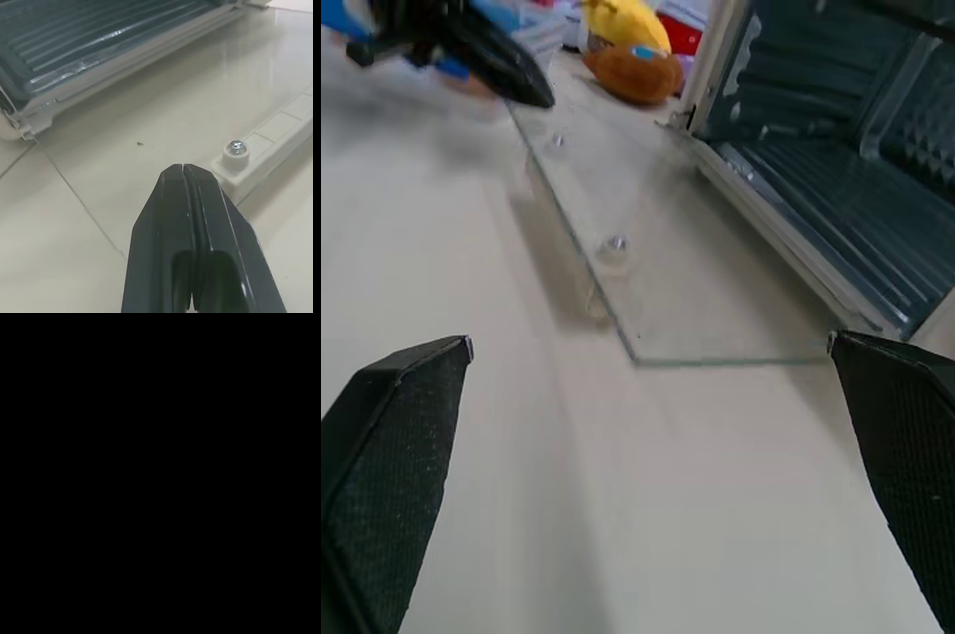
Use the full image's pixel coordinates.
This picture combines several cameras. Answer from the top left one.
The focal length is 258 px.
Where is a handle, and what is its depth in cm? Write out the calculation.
Pixel: (291, 123)
Endpoints: (274, 114), (301, 143)
Size in the image = sqrt((301 - 274)^2 + (143 - 114)^2) = 40 px
Physical size: about 2.3 cm
Depth = focal length * physical size / size in the image = 258 * 2.3 / 40 = 14.8 cm
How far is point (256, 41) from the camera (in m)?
0.260
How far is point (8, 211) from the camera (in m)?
0.153
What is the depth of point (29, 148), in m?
0.184
